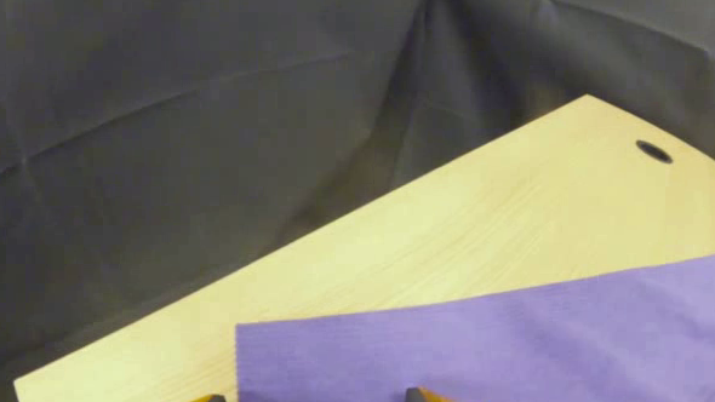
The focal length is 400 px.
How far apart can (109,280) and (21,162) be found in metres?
0.32

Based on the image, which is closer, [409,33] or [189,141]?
[189,141]

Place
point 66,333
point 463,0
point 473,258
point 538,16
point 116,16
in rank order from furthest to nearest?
point 463,0, point 538,16, point 66,333, point 116,16, point 473,258

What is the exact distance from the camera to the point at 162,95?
566 millimetres

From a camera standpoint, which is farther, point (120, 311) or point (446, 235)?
point (120, 311)

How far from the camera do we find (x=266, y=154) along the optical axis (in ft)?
2.53

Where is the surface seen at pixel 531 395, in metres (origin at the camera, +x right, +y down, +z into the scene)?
(0.082, 0.096, 0.142)

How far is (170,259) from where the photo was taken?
713mm

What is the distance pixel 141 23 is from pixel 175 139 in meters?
0.24

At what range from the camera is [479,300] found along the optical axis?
7.52 inches

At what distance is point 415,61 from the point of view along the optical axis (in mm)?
946

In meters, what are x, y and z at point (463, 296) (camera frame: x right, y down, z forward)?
(0.057, 0.056, 0.194)

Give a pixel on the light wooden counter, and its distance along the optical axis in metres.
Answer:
[462, 223], 0.247 metres

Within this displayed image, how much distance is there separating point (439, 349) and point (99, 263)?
679 millimetres

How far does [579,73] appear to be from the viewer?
679 millimetres

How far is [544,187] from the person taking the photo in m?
0.30

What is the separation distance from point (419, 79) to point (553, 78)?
0.37 metres

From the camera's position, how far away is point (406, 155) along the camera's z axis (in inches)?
43.20
